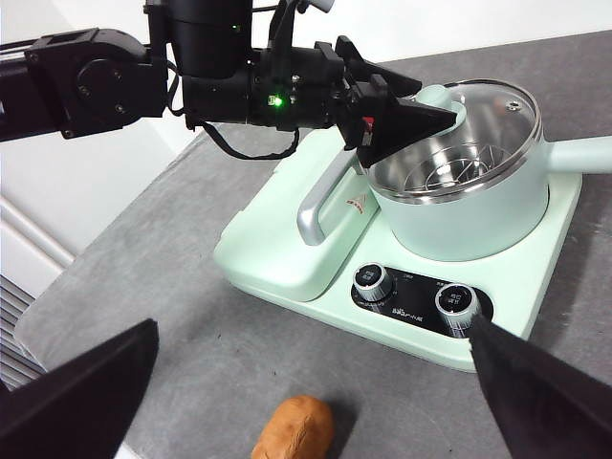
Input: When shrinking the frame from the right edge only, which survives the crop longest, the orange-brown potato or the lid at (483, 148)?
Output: The orange-brown potato.
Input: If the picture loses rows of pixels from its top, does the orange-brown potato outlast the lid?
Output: Yes.
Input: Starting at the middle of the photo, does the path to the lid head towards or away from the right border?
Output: Towards.
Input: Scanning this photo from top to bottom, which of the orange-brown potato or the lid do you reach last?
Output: The orange-brown potato.
